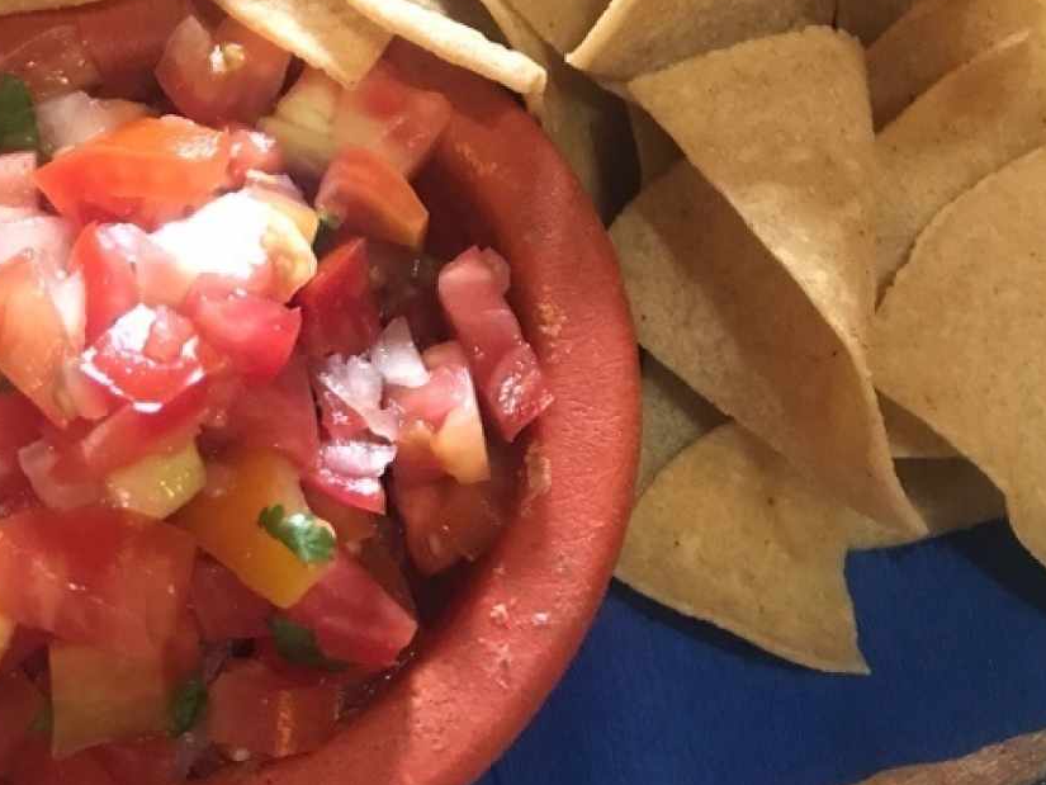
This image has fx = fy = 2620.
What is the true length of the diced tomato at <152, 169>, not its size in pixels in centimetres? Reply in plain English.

About 2.9 cm, I think.

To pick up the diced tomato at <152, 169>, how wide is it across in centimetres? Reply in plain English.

1.2 cm wide.

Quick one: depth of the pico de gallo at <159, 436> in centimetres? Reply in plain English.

Somewhere near 29.2 cm.

